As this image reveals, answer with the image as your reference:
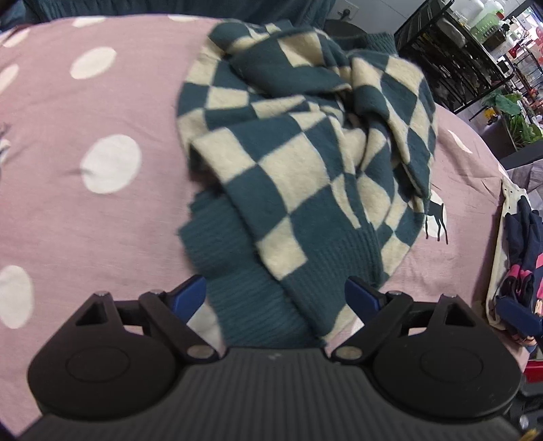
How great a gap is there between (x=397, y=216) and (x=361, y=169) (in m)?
0.078

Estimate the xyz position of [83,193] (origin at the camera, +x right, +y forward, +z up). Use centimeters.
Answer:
(-18.6, 19.6, 2.5)

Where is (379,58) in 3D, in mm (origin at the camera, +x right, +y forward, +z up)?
(132, 248, 200)

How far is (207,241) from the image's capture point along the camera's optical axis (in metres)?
0.182

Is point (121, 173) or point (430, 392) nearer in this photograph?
point (430, 392)

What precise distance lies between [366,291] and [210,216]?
0.121 meters

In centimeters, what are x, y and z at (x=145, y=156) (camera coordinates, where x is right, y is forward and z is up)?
(-12.8, 22.5, 6.2)

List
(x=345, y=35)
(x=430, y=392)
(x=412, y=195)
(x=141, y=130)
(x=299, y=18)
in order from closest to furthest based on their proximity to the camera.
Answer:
(x=430, y=392), (x=141, y=130), (x=412, y=195), (x=299, y=18), (x=345, y=35)

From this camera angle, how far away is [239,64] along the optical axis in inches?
10.14

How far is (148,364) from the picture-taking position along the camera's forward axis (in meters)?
0.050

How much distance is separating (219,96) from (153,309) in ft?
0.799

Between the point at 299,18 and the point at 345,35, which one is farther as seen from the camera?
the point at 345,35

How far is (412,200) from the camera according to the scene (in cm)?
27.7

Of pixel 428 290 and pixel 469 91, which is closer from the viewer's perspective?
pixel 428 290

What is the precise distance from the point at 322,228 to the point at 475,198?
29.9 centimetres

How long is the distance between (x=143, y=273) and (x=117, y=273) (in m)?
0.025

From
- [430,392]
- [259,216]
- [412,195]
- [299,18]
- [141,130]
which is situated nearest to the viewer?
[430,392]

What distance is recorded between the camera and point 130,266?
198mm

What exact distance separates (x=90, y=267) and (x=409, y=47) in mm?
1017

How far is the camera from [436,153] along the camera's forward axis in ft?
1.061

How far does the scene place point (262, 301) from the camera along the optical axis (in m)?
0.203

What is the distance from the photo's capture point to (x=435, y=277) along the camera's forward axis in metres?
0.265

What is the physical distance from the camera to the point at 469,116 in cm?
221.3
